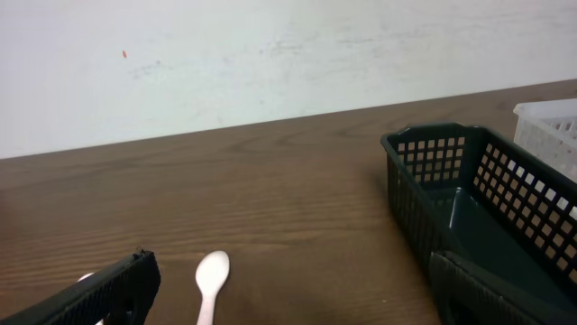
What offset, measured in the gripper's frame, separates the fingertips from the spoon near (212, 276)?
It needs 77 millimeters to the left, 155 millimeters down and 138 millimeters forward.
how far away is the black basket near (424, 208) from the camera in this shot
245 millimeters from the camera.
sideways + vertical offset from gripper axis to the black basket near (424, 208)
In the gripper's own frame, pointing the fingers straight at the black basket near (424, 208) calls for a shift of 113 millimeters to the right and 70 millimeters down.
